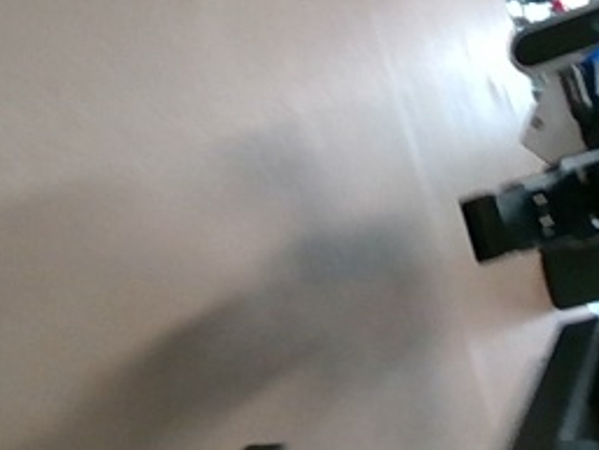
Less than 60 centimetres between the lens and the point at 99,259? Return JSON. Answer: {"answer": true}
The point at 357,103 vs the point at 376,416: is the first one farther from the camera? Return JSON. Answer: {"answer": true}
Relative to the camera, is the point at 299,3 nearer than the point at 248,213? Return JSON. Answer: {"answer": false}
Distance from the point at 285,3 to the point at 357,103? (Unit: cm) Return JSON. Answer: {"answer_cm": 10.6}
So how far is the point at 99,259 from the point at 376,416? (Unit: cm) Return JSON. Answer: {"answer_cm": 24.4}
What distance is the point at 285,3 from the camera at? (Unit: cm) Return JSON. Answer: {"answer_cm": 54.5}
